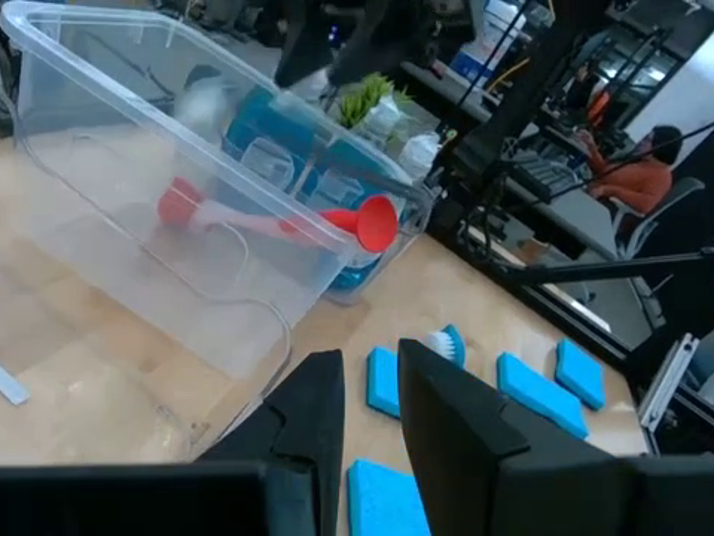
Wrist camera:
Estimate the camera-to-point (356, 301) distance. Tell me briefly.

Point (356, 301) sits 50.5 centimetres from the camera.

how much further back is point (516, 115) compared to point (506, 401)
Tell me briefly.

The range offset of point (516, 115) beyond point (506, 401) is 59.1 centimetres.

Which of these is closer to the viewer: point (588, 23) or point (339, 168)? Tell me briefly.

Looking at point (588, 23) and point (339, 168), what sits nearer the lens is point (339, 168).

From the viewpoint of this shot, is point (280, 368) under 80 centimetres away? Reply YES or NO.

YES

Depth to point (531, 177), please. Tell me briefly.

Relative to the camera, point (531, 177) sits at a depth of 111.3 centimetres.

